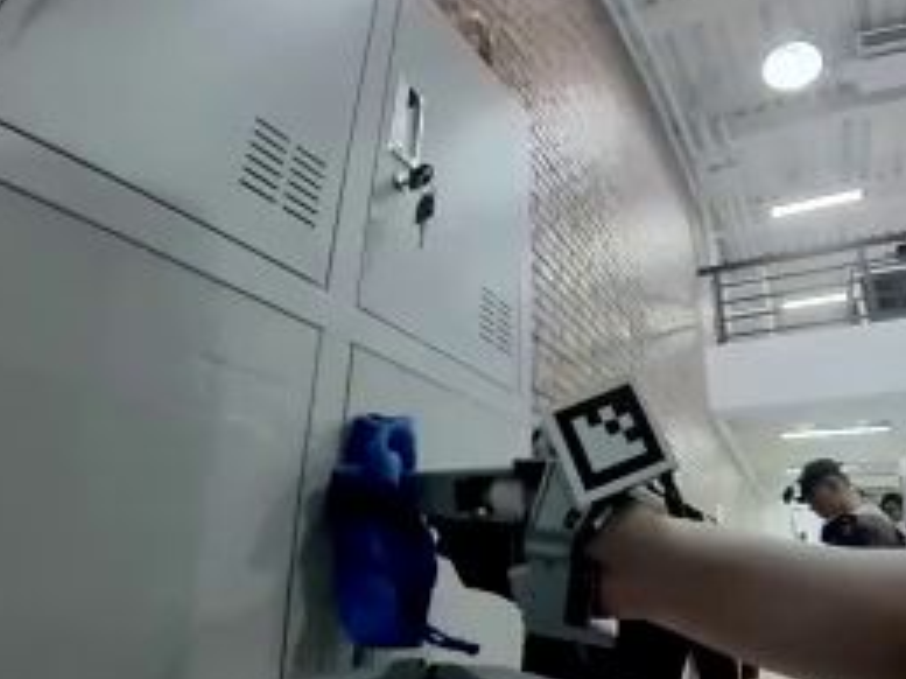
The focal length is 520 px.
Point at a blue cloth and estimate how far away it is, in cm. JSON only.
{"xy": [376, 544], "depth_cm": 34.1}
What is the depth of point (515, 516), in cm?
32.2
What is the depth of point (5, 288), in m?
0.200
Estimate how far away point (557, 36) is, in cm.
254.1
